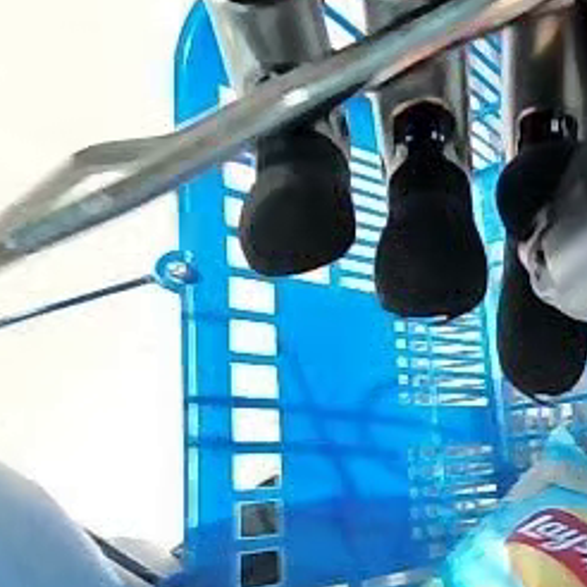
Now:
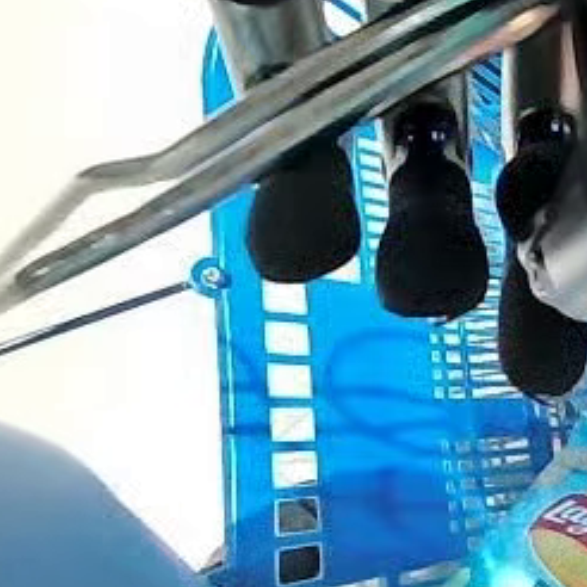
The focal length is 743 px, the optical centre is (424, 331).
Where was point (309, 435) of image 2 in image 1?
[274, 437]
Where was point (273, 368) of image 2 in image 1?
[238, 368]
